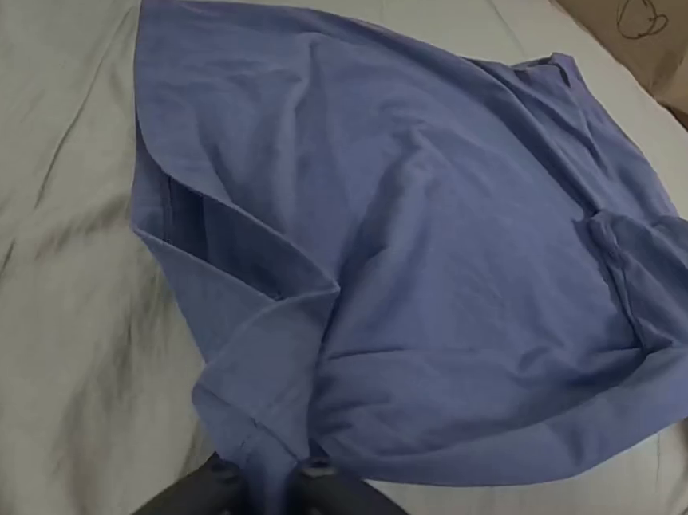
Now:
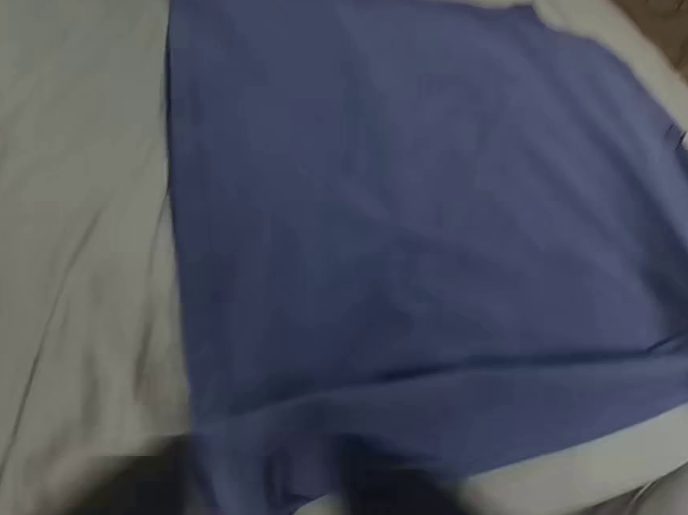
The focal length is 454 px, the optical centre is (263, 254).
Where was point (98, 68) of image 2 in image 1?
out of view
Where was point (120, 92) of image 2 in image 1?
out of view
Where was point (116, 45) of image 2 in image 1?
[5, 102]
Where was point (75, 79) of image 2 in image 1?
out of view
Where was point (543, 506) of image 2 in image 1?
out of view
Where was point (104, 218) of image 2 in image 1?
out of view
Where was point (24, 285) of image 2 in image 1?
out of view
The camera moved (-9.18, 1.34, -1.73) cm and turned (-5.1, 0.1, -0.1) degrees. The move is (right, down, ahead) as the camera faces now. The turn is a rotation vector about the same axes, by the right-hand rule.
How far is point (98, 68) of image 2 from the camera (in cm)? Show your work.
Match in image 1: out of view, so can't triangulate
Depth by eye ≈ 30.0 cm
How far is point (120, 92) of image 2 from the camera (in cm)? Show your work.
Match in image 1: out of view, so can't triangulate
Depth by eye ≈ 29.0 cm
